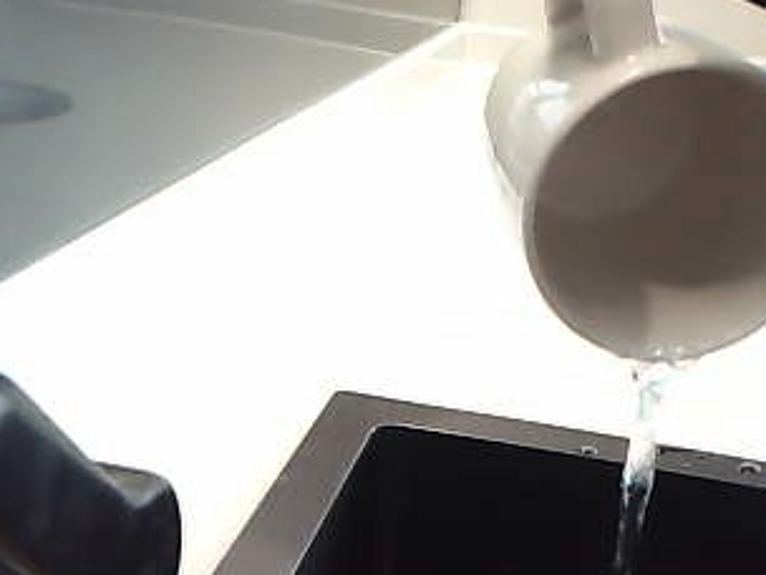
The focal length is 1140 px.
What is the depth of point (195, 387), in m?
0.49
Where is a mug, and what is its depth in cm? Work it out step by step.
Location: (666, 165)
Endpoints: (526, 251), (731, 54)
Size in the image = √((731 − 526)² + (251 − 54)²) = 284 px
True size ≈ 8.0 cm
Depth = focal length × true size ÷ size in the image = 1140 × 8.0 ÷ 284 = 32.1 cm
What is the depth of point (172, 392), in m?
0.49
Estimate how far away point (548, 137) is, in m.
0.32
